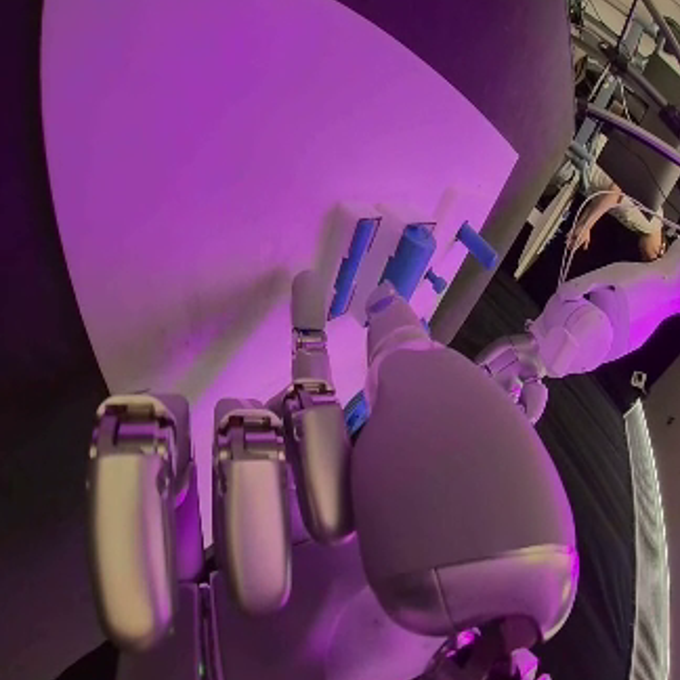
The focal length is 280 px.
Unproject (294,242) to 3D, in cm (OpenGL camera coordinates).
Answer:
(-2.1, 3.6, -12.6)

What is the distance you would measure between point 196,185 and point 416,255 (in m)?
0.116

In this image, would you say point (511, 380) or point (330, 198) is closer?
point (330, 198)

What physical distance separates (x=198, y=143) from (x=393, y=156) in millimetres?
100

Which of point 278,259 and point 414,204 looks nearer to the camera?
point 278,259

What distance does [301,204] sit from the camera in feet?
0.379

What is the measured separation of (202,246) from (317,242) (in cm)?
5.9

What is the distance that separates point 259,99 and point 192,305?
65 mm

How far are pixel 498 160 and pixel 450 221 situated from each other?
88mm

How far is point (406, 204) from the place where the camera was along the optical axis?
169mm

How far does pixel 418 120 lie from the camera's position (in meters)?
0.132

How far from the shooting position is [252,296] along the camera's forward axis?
0.416 ft

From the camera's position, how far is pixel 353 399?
34.6cm

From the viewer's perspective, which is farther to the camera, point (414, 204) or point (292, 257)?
point (414, 204)

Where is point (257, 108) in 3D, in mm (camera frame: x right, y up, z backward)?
(-27, 60, -79)

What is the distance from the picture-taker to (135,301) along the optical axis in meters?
0.083

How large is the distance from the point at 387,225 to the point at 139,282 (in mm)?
117

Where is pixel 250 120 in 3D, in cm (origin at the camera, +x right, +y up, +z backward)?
(-2.9, 5.7, -8.0)

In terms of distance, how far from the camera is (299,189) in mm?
111

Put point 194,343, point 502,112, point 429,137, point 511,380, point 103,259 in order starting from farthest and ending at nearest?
1. point 511,380
2. point 502,112
3. point 429,137
4. point 194,343
5. point 103,259

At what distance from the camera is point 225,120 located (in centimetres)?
7.4

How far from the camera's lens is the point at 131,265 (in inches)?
3.01

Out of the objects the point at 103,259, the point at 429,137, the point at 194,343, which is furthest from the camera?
the point at 429,137
